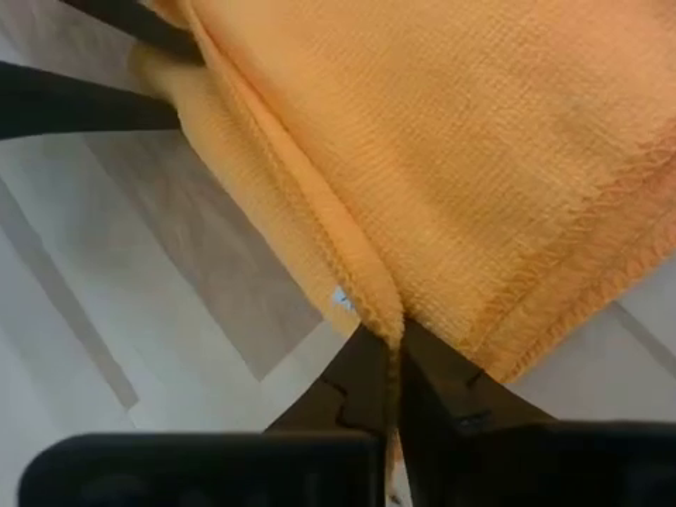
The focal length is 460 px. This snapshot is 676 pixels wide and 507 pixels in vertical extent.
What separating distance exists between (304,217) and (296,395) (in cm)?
5.7

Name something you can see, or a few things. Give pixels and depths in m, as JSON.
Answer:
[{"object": "white tag", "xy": [341, 299], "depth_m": 0.111}]

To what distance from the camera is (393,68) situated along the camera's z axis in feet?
0.385

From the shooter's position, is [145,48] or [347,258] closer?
[347,258]

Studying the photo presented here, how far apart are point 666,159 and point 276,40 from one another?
100 millimetres

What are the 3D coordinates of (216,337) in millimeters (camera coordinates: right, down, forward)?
(-41, 28, 152)

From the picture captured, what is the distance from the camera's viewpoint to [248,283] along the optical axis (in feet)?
0.479

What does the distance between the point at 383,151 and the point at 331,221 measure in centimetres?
2.3

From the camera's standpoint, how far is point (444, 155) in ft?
0.366

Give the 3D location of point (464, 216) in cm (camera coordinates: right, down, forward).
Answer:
(3.0, -0.9, 10.9)

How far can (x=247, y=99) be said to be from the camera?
0.422 feet

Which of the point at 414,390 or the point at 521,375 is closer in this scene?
the point at 414,390

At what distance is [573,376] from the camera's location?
4.31 inches

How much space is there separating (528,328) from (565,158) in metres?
0.039

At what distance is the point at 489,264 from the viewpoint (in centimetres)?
10.5

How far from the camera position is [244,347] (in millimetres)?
147

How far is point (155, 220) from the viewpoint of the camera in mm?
163
